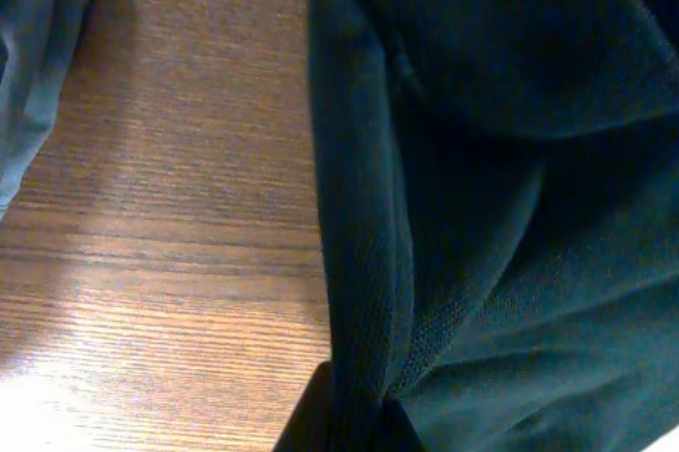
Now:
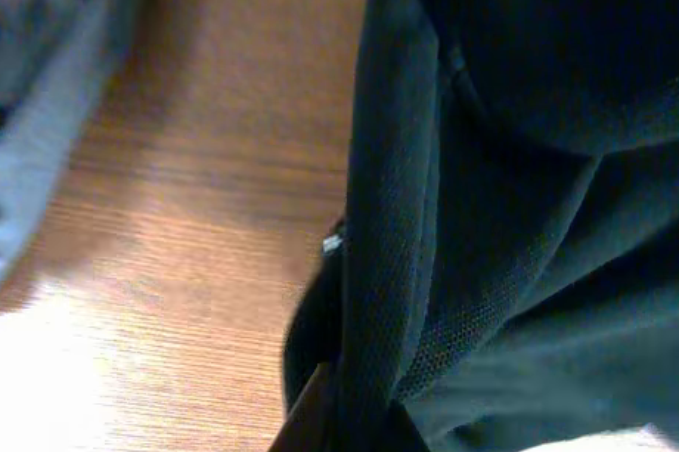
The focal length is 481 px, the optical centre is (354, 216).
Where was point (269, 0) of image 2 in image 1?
[200, 72]
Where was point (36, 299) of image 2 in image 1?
out of view
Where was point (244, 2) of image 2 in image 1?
[173, 75]
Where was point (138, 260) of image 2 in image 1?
[71, 353]
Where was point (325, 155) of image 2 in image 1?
[269, 229]
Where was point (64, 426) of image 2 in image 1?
out of view
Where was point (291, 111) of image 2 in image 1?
[229, 185]
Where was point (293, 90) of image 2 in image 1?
[230, 163]
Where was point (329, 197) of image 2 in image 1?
[276, 273]
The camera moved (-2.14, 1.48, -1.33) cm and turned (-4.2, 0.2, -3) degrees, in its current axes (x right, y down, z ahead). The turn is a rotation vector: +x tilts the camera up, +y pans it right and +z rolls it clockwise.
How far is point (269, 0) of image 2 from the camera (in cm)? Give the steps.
Match in image 1: (200, 72)
Lens distortion: small
With the camera's turn undone = (200, 72) rotated by (4.2, -0.2, 3) degrees = (203, 24)
Parallax in x = 203 - 269 = -66 px
Pixels from centre = 203 - 354 = -151 px
Depth = (focal length * move right - pixels from centre * move ahead) / parallax = (481 * (-2.14) - (-151) * (-1.33)) / (-66) = (-1029.34 - 200.83) / (-66) = -1230.17 / (-66) = 18.6 cm
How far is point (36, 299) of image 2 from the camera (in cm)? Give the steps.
Match in image 1: out of view, so can't triangulate
Depth by eye ≈ 19.6 cm
